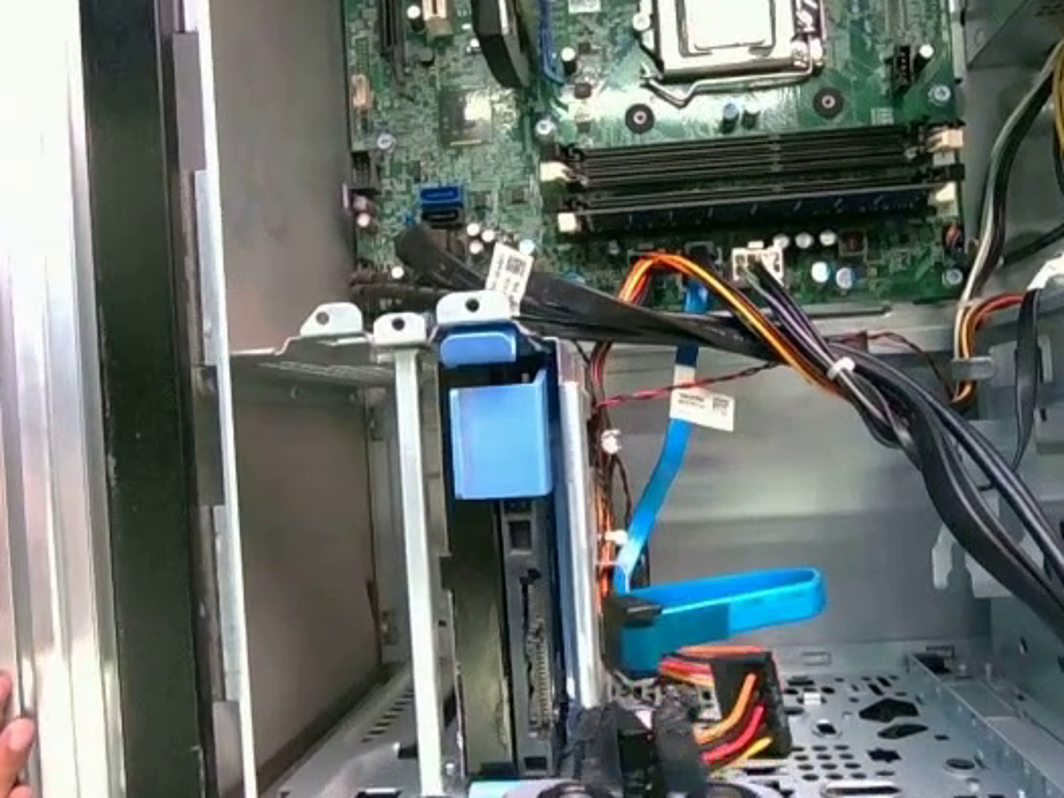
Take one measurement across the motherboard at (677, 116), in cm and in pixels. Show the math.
Real size ≈ 24.3 cm
Endpoints: (350, 116), (957, 116)
Size in pixels = 957 - 350 = 607 px
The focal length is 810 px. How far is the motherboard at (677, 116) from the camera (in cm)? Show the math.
Depth = focal length * real size / size in pixels = 810 * 24.3 / 607 = 32.4 cm
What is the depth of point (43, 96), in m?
0.361
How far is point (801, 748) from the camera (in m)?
0.260
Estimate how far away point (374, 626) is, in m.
0.332
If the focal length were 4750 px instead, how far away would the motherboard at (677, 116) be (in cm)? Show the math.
Depth = focal length * real size / size in pixels = 4750 * 24.3 / 607 = 190.2 cm
